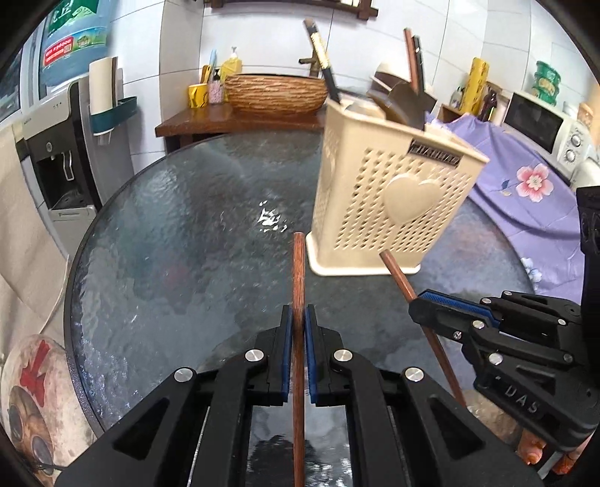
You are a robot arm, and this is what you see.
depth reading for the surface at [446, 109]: 890 mm.
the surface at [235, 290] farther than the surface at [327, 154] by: 35 mm.
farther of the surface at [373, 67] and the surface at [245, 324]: The surface at [373, 67].
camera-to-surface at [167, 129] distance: 572 mm.
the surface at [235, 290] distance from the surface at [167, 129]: 672 mm.
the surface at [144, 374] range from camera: 134 mm.
